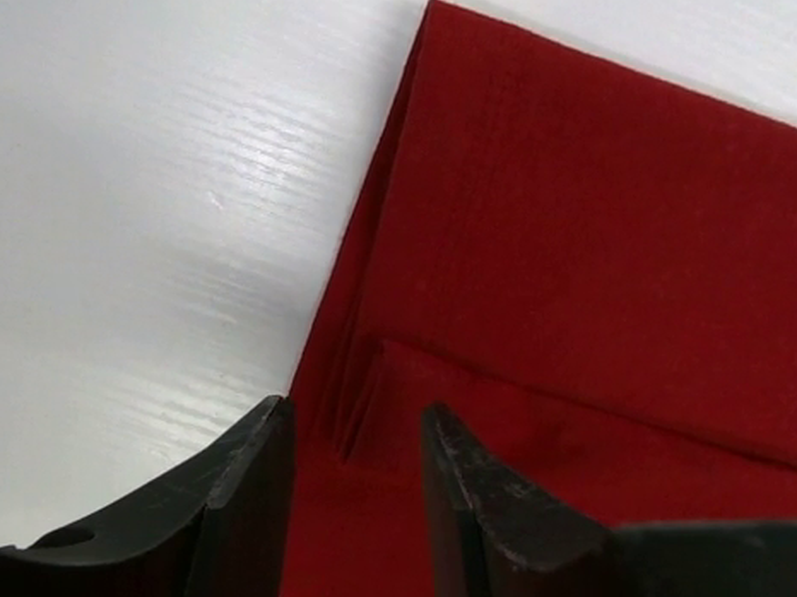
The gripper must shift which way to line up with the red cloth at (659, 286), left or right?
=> right
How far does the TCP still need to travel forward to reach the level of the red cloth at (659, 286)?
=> roughly 3.9 cm
